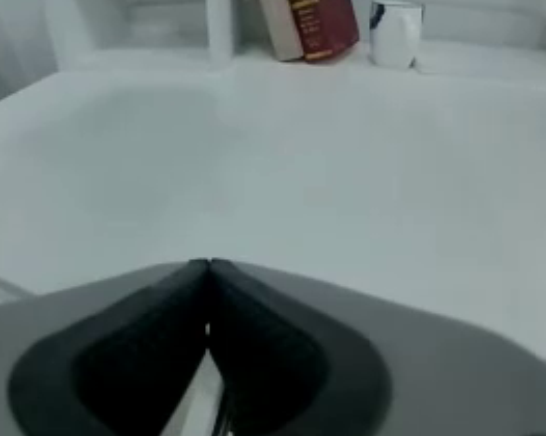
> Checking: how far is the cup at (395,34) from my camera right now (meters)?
0.389 meters.
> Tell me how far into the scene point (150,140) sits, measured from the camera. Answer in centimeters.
27.1 centimeters.
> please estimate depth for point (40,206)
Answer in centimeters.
19.4 centimeters.
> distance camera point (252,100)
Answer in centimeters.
34.3 centimeters.
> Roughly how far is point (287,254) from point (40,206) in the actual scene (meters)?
0.174 meters.
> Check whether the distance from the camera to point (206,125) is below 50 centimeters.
Yes.
